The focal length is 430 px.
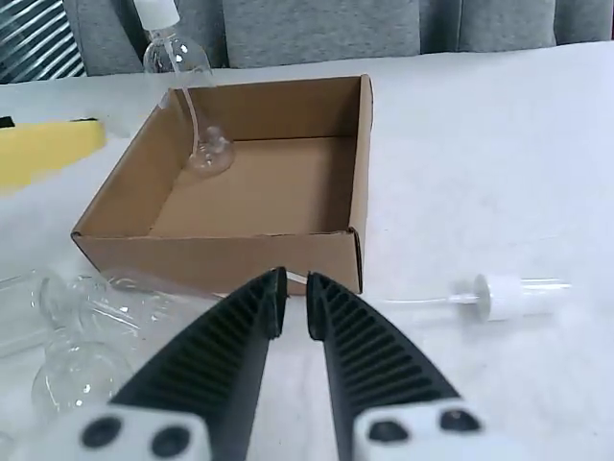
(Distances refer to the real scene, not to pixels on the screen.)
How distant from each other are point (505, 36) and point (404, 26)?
0.09 metres

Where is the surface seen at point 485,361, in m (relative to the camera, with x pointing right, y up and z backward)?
(0.088, -0.065, -0.208)

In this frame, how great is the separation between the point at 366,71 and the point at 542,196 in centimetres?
20.9

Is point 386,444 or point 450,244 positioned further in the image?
point 450,244

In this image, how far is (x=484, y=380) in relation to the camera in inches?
7.95

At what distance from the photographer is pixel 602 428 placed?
7.19 inches

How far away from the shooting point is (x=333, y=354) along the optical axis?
0.10 meters

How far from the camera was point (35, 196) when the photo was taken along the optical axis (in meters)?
0.34

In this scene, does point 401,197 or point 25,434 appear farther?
point 401,197

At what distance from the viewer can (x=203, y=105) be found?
1.057 feet

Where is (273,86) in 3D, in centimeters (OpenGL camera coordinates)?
(-2.0, 9.8, -31.1)

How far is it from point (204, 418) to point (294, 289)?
15.7cm

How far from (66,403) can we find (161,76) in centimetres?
19.8

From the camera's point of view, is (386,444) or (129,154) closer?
(386,444)

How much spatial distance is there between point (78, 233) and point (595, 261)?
10.74 inches

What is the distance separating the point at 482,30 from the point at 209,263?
0.33m

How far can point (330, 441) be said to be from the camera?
0.626ft

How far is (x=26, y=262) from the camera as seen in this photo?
0.967 feet

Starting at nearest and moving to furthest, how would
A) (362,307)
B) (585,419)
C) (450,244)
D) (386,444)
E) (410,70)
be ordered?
(386,444)
(362,307)
(585,419)
(450,244)
(410,70)

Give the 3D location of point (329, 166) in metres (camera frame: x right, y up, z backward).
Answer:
(0.020, 0.041, -0.314)

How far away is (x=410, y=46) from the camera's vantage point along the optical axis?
1.362 feet

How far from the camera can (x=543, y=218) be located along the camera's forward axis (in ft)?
0.85

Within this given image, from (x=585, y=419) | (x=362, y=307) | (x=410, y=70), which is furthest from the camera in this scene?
(x=410, y=70)
